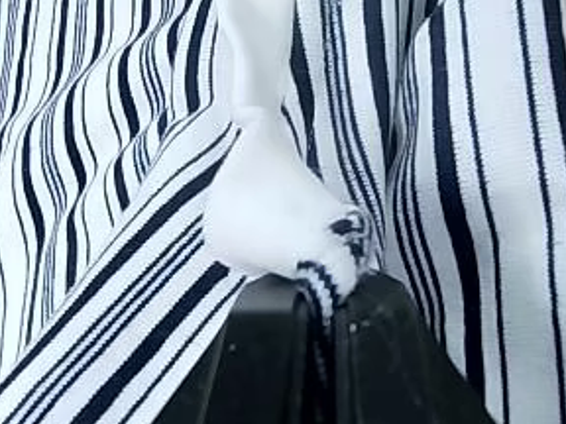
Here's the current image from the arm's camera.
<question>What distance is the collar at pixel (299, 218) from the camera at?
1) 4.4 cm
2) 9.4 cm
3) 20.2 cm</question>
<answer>2</answer>
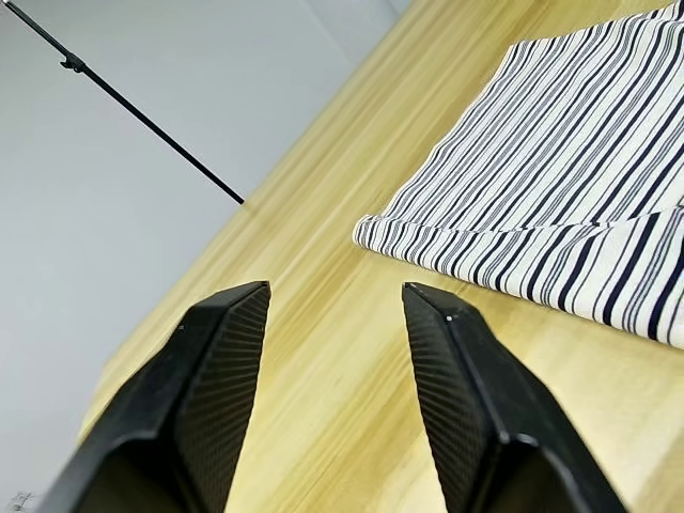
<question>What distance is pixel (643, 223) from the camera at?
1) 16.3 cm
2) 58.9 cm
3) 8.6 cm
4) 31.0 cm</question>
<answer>1</answer>
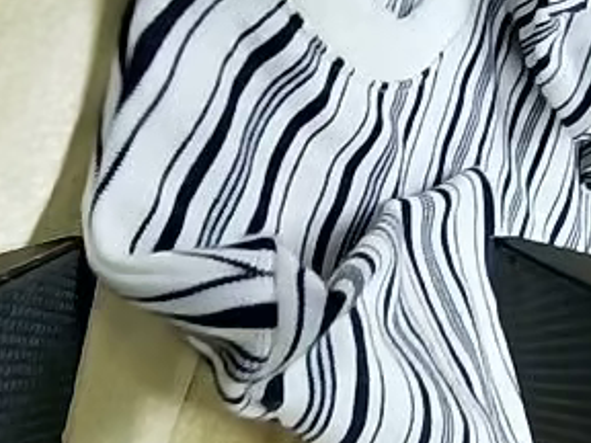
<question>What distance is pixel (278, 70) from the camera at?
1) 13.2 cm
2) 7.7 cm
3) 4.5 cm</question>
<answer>1</answer>
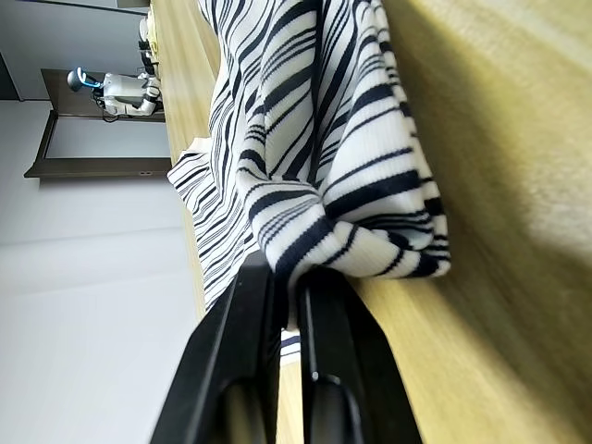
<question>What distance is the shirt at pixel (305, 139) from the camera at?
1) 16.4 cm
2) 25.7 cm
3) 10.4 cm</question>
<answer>3</answer>
